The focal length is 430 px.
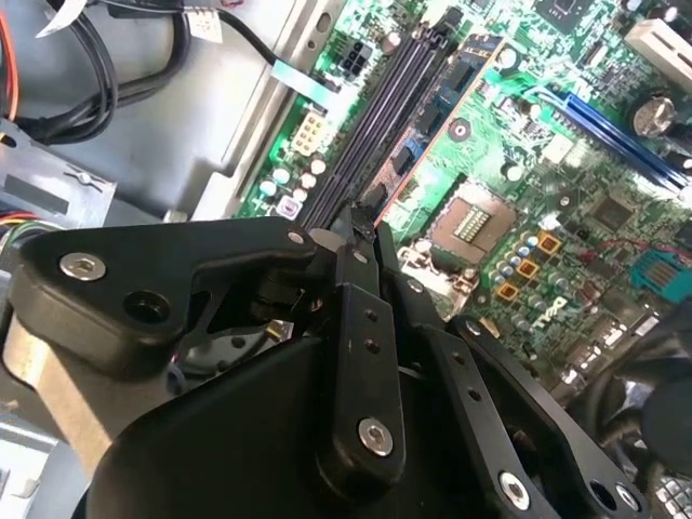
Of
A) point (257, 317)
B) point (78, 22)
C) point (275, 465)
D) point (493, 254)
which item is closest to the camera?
point (275, 465)

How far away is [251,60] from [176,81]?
41 mm

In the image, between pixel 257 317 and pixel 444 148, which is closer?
pixel 257 317

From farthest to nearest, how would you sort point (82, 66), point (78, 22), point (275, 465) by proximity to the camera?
point (82, 66), point (78, 22), point (275, 465)

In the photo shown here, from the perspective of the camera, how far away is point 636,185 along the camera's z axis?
23.7 cm

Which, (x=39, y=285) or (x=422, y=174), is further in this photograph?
(x=422, y=174)

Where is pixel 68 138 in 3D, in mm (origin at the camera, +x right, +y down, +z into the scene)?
(-134, -58, 206)

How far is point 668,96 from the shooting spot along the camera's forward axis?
21.5 centimetres

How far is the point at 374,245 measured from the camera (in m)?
0.145

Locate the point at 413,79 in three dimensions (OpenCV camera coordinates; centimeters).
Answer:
(3.3, -8.6, 20.5)

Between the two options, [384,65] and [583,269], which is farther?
[583,269]

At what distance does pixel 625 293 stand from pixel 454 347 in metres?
0.229

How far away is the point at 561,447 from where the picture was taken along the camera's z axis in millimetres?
85

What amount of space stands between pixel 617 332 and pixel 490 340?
0.214 meters

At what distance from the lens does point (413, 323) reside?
10.6 centimetres

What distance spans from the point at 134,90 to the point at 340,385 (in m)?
0.205

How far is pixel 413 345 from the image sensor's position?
101mm

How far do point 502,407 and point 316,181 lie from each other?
0.155 metres

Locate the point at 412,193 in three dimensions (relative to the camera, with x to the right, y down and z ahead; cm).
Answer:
(3.7, -3.6, 23.5)

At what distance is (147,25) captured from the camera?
0.209 meters

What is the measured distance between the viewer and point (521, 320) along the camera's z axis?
271 millimetres

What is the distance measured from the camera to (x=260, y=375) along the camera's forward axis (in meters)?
0.074

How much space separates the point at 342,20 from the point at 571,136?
0.435 feet
